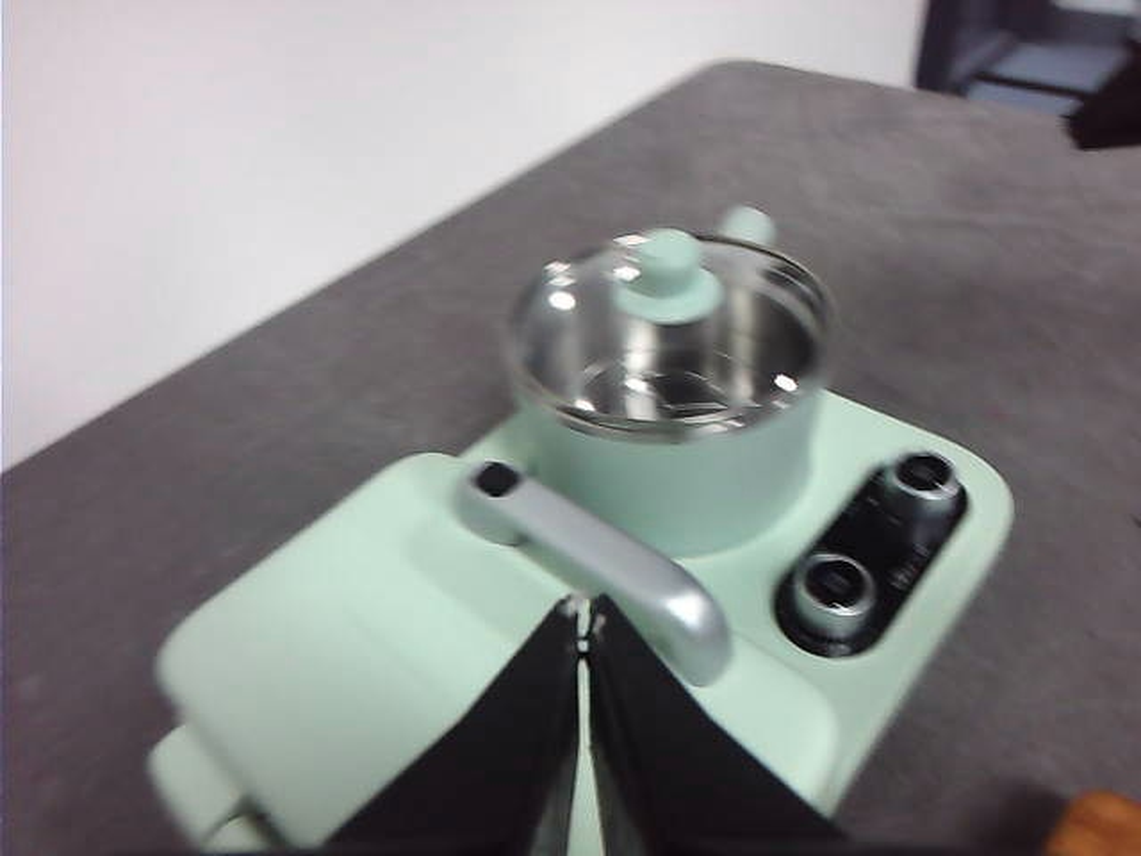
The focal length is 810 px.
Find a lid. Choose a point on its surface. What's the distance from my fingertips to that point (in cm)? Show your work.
Where the fingertips would meet: pixel (590, 623), depth ≈ 12.3 cm
Lid: pixel (706, 357), depth ≈ 43.3 cm
Ahead = object depth − fingertip depth = 43.3 − 12.3 = 31.0 cm
Right of the fingertips ≈ 6.5 cm
Down from the fingertips ≈ -6.8 cm
Distance = √(ahead² + right² + down²) = √(31.0² + 6.5² + (-6.8)²) = 32.4 cm
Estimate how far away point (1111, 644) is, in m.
0.403
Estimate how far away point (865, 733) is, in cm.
32.9
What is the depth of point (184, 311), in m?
0.646
